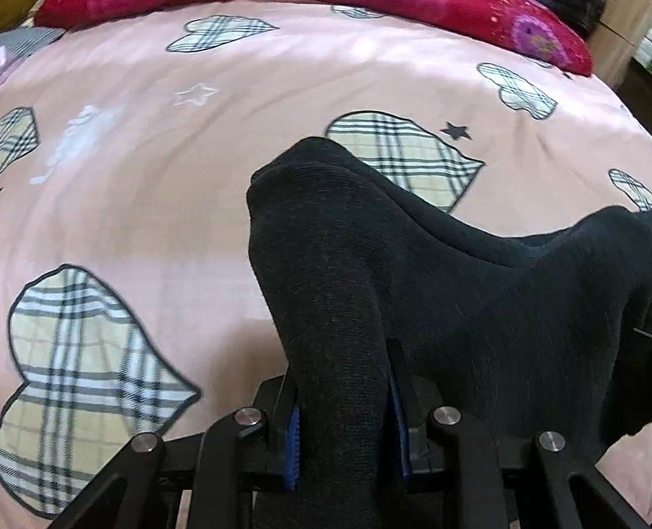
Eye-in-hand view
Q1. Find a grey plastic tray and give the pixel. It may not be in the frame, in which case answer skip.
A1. skip

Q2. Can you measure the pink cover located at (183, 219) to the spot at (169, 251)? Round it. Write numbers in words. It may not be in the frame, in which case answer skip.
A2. three centimetres

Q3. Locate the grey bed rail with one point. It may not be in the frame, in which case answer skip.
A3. skip

